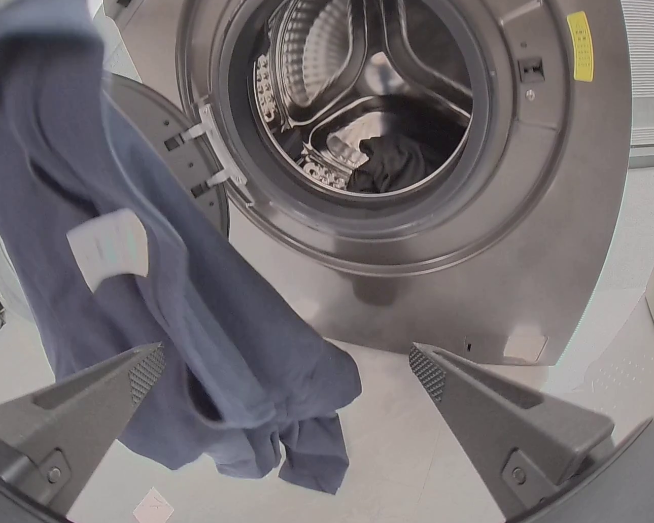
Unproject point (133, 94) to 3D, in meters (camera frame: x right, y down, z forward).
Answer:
(-0.243, -0.208, 0.233)

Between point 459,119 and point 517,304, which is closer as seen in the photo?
point 517,304

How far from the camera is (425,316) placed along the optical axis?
0.408 meters

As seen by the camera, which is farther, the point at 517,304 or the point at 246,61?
the point at 517,304

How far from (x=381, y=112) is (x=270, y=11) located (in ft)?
1.082

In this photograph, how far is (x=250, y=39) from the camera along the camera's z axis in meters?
0.235

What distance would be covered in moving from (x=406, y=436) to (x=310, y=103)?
0.686 m

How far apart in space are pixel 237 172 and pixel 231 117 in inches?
3.44

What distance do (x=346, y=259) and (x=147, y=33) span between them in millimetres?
452

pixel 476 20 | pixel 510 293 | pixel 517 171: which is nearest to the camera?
pixel 476 20

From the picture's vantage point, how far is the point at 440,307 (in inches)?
15.05

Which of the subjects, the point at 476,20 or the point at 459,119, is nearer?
the point at 476,20

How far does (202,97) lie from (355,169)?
0.910 ft

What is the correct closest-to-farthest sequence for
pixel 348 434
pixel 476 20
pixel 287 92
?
pixel 476 20 → pixel 348 434 → pixel 287 92

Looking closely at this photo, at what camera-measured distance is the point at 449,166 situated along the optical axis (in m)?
0.296

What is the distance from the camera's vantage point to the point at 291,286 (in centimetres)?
50.2

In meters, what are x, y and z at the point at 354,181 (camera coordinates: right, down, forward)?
(0.051, -0.137, 0.449)

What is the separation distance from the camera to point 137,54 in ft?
0.841

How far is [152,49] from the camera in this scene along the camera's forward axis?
0.246 m

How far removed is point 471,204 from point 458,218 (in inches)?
0.86

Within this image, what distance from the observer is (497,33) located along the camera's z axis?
0.148 meters

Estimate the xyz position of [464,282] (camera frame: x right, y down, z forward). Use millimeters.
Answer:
(178, 31, 332)

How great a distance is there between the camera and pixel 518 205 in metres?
0.240
